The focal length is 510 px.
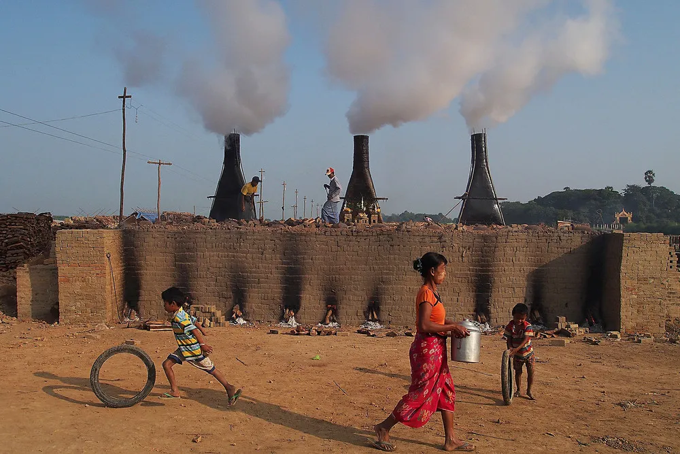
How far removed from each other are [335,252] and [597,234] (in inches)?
213

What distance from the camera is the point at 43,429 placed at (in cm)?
450

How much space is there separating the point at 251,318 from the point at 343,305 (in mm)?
1937

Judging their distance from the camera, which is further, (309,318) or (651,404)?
(309,318)

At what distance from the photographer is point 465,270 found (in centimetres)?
1030

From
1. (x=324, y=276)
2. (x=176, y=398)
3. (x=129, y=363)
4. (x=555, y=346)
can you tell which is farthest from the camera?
(x=324, y=276)

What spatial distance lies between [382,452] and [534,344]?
19.0ft

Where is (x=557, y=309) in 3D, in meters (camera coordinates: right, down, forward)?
(4.44, 1.68, 10.34)

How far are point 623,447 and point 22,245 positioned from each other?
494 inches

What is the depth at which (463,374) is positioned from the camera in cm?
684

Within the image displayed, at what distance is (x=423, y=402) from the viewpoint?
402 centimetres

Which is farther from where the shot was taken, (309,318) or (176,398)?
(309,318)

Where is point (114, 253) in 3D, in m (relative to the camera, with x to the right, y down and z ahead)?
(-4.66, 0.55, 10.48)

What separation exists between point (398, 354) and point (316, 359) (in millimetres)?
1379

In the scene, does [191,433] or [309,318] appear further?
[309,318]

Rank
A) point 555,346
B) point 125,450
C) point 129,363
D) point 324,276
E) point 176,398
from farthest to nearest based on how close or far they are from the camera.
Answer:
point 324,276
point 555,346
point 129,363
point 176,398
point 125,450

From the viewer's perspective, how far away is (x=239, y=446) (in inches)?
170

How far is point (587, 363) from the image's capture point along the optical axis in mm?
7715

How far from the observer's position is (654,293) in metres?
9.84

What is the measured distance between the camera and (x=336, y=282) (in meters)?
10.5

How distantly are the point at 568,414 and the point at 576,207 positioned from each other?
50230mm

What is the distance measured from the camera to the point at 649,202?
52062 millimetres

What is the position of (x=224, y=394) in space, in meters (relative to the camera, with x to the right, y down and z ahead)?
(-1.31, 1.90, 5.75)
